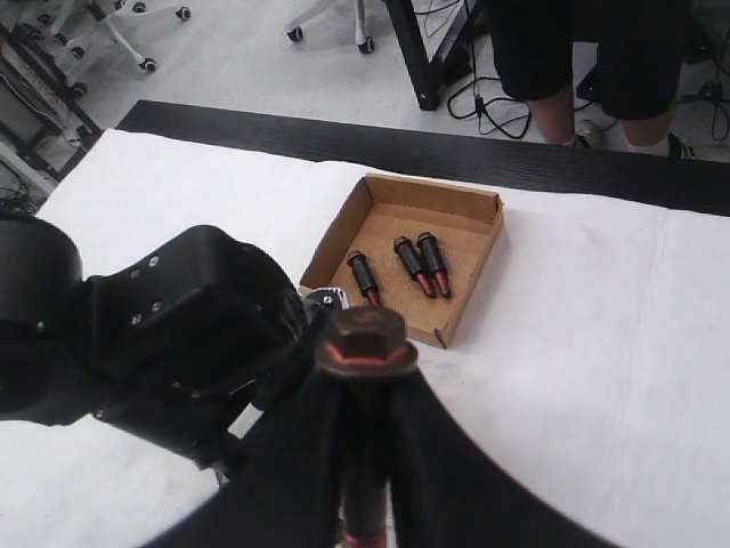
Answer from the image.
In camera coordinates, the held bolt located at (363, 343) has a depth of 4.0 in.
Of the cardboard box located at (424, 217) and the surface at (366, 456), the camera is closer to the surface at (366, 456).
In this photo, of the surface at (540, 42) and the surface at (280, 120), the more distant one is the surface at (540, 42).
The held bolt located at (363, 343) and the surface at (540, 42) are 44.4 in apart.
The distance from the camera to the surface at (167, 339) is 9.1 in.
